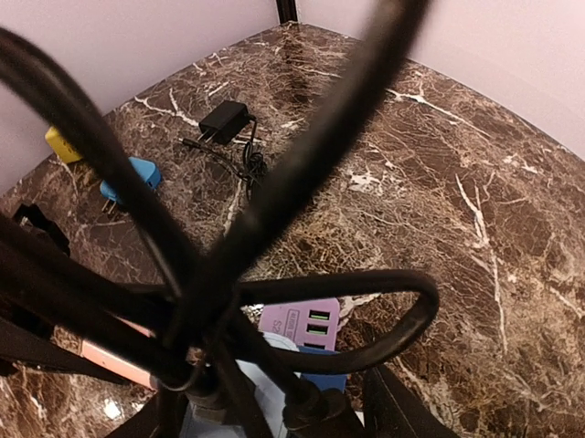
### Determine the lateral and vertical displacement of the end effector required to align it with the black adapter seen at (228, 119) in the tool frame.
2.4 in to the left and 1.8 in up

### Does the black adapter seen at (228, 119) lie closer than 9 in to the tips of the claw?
No

